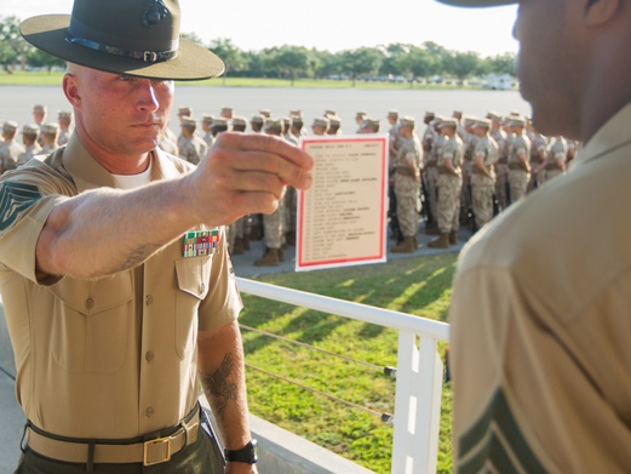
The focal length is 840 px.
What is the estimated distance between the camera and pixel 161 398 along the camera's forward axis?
219 centimetres

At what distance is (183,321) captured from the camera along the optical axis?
2243 mm

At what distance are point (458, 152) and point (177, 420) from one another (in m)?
12.5

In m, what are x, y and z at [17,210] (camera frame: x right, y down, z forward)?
(-0.62, -0.06, 1.81)

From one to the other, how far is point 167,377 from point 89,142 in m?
0.65

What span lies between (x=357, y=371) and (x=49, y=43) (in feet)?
16.0

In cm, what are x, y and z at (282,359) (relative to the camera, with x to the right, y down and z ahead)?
(-27, 102, 701)

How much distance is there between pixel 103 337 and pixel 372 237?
39.2 inches

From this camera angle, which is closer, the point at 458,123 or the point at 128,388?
the point at 128,388

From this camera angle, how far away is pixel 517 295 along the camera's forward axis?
0.81 meters

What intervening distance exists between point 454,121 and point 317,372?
9873mm

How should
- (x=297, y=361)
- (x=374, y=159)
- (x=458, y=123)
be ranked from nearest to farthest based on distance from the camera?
(x=374, y=159), (x=297, y=361), (x=458, y=123)

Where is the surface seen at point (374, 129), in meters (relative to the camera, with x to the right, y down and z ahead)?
(1.06, -1.92, 14.82)

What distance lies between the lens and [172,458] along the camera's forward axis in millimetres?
2202

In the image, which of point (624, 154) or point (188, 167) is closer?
point (624, 154)

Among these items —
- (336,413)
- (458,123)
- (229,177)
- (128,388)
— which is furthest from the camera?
(458,123)

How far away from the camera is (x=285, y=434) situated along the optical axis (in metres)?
3.83

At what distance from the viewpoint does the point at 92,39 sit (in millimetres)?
2162

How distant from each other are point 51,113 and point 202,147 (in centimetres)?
3077

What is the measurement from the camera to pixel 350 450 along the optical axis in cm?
519

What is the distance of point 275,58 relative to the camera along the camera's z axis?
7706 centimetres

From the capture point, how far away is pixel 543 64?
3.38 feet

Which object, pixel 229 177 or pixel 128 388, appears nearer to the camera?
pixel 229 177
